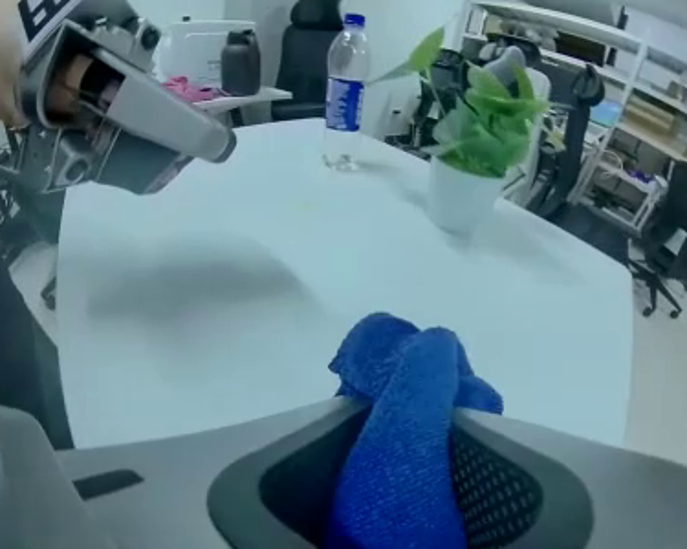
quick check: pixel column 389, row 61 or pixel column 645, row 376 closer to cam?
pixel column 645, row 376

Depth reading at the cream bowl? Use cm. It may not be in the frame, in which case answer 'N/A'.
N/A

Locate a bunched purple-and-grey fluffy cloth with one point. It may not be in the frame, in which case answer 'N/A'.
N/A

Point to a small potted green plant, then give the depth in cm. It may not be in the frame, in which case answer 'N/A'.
column 477, row 134, 23.9 cm

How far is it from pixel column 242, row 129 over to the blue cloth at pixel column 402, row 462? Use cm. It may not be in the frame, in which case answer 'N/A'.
70.9

